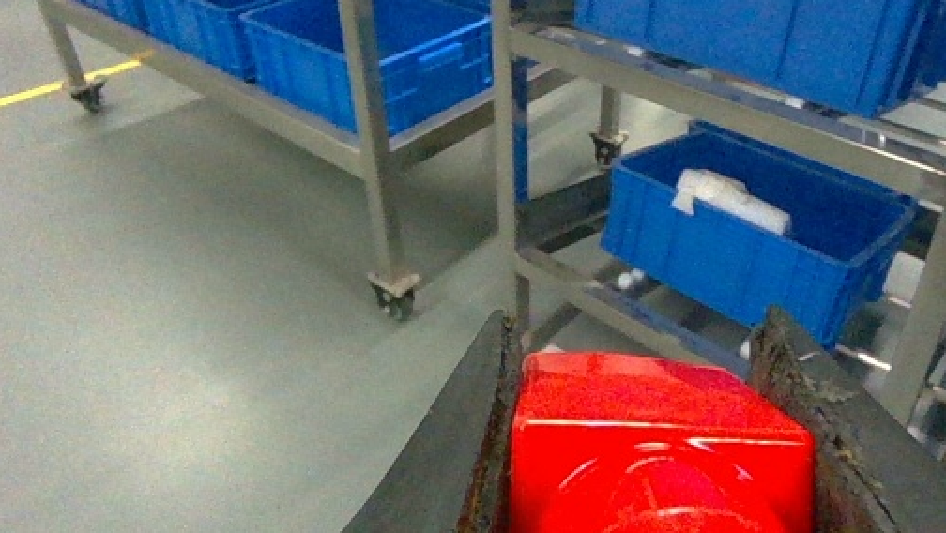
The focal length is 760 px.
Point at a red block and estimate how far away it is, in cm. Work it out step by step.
Location: (661, 483)
Endpoints: (511, 476), (811, 476)
Size in pixels = 811 - 511 = 300 px
Physical size ~ 2.8 cm
Depth = focal length * physical size / size in pixels = 760 * 2.8 / 300 = 7.1 cm
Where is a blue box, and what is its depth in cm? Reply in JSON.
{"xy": [841, 23], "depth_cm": 85.0}
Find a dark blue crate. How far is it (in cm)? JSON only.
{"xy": [203, 32], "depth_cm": 166.6}
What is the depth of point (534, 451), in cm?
7.3
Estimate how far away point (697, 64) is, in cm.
99.1
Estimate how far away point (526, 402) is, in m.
0.079
